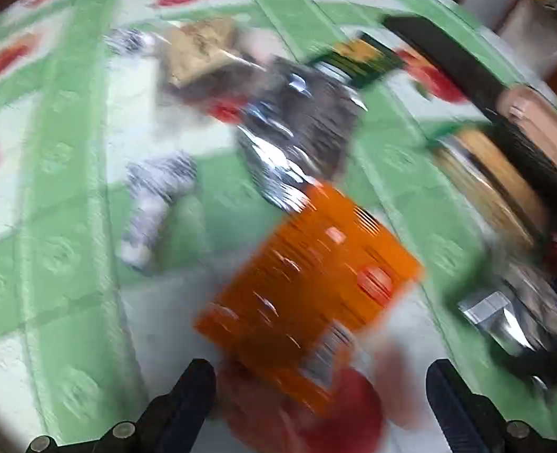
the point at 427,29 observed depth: 0.28 m
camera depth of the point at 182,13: 0.25 m
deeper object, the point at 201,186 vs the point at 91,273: the point at 201,186
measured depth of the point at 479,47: 0.29 m
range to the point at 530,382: 0.13 m
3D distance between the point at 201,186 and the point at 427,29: 0.30 m
